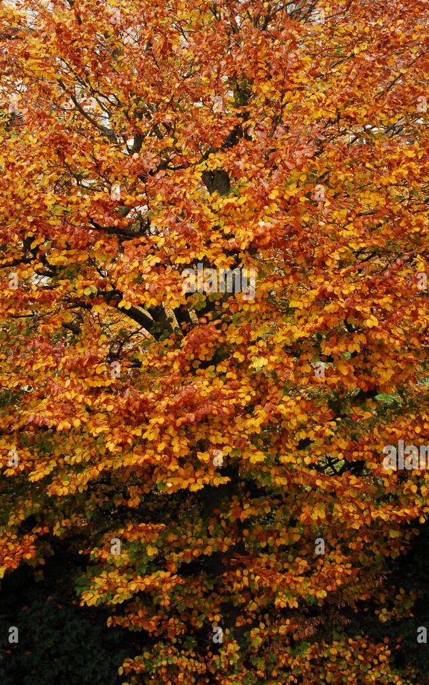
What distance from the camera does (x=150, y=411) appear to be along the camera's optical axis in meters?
8.11

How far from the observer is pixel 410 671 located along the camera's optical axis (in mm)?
10628

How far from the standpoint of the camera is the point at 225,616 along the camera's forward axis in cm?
1124

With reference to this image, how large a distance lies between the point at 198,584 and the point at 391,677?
10.1ft

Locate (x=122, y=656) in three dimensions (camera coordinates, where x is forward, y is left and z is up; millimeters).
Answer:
(10086, 1285, -4370)

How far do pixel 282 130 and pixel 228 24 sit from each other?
2438 millimetres

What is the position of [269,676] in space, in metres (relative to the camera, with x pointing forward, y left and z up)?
(10.50, -0.81, -4.85)

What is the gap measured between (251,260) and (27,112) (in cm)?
365

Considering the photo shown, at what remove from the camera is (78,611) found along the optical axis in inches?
407

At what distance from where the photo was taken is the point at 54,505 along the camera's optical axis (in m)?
10.8

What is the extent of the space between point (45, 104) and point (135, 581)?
266 inches

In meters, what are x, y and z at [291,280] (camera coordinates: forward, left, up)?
(8.35, -0.91, 0.73)

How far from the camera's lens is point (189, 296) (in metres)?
9.53

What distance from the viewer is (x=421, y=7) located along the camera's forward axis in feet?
32.1

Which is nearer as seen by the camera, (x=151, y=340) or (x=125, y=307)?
(x=125, y=307)

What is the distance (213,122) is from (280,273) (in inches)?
83.2

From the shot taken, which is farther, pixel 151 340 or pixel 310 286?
pixel 151 340

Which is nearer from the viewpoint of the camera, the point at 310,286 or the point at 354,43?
the point at 310,286

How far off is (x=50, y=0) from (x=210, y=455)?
7108 mm

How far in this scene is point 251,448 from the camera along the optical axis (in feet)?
27.2

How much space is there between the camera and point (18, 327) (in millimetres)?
10501
